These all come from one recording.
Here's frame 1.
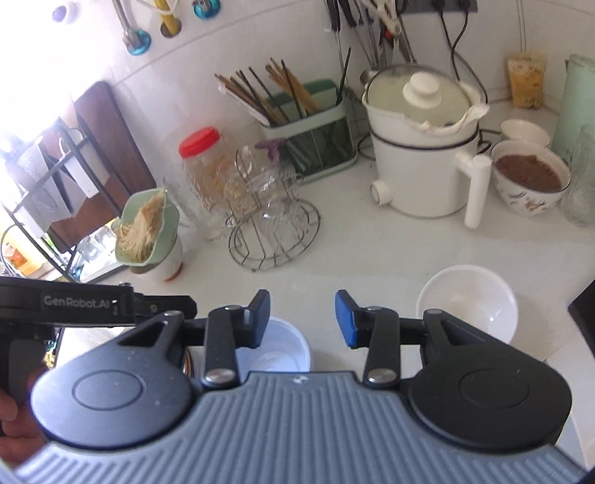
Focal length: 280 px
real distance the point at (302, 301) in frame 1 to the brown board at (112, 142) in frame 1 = 0.50 m
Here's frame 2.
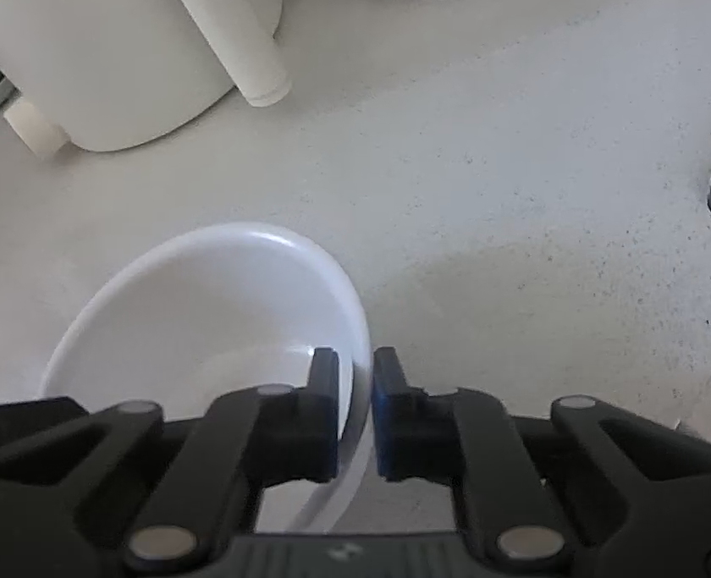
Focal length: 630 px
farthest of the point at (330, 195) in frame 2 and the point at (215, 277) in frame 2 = the point at (330, 195) in frame 2
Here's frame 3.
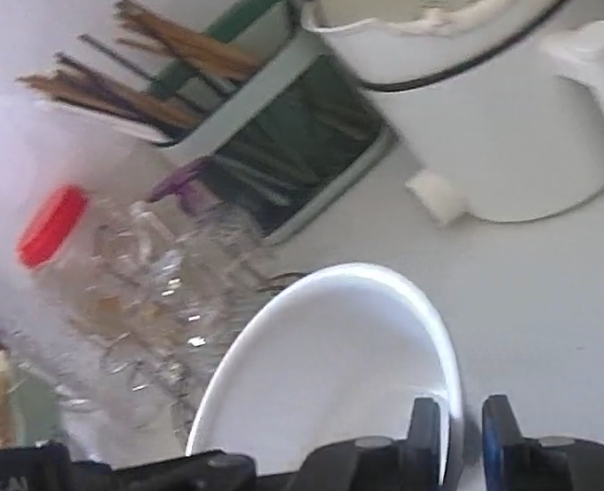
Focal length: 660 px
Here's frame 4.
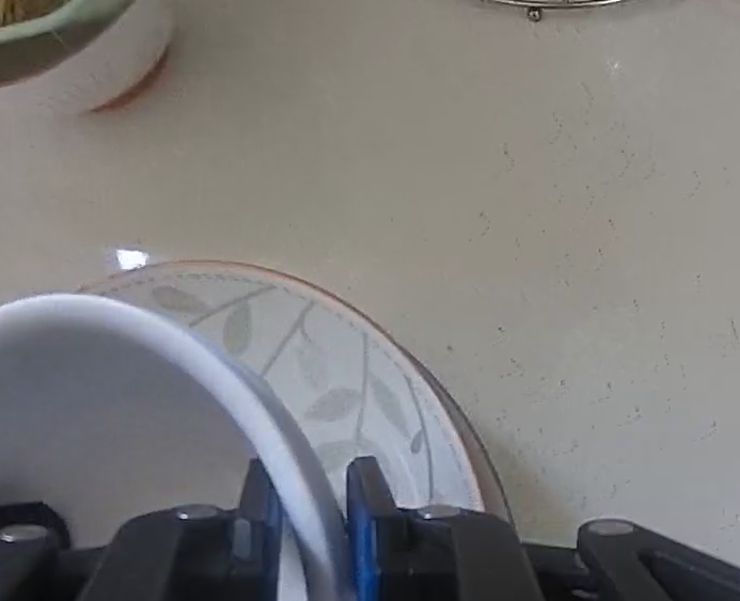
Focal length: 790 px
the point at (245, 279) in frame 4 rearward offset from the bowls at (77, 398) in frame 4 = 0.06 m
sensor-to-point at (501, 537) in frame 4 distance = 0.09 m
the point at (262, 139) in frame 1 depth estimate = 0.50 m
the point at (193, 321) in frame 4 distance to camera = 0.24 m
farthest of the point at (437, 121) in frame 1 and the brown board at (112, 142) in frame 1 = the brown board at (112, 142) in frame 1
